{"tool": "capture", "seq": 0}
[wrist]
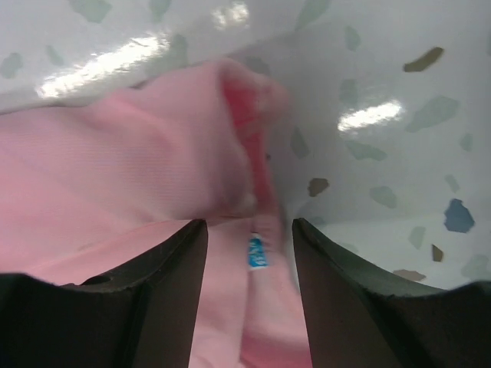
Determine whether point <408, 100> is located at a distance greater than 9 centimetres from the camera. yes
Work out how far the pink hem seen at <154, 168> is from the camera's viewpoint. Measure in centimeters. 14.2 centimetres
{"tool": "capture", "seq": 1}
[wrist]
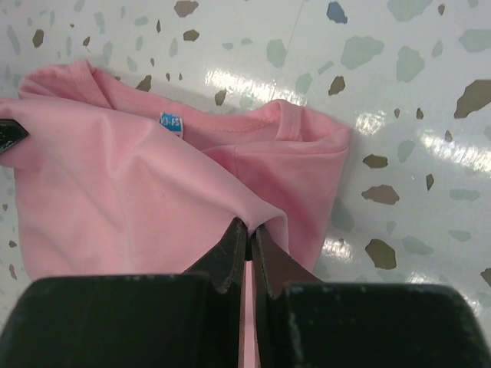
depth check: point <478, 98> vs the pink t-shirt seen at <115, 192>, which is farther the pink t-shirt seen at <115, 192>
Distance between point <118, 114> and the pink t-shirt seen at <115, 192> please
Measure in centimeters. 5.1 centimetres
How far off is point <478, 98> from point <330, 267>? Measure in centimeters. 13.0 centimetres
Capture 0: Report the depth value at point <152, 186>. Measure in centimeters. 14.6 centimetres
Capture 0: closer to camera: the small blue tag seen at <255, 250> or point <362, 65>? point <362, 65>
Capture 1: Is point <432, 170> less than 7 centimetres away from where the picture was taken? no
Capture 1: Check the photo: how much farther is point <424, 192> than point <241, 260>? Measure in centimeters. 8.1 centimetres
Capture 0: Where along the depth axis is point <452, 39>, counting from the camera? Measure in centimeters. 10.9 centimetres
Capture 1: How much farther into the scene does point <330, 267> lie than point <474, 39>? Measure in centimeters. 4.8 centimetres
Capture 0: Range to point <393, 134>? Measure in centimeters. 12.7 centimetres
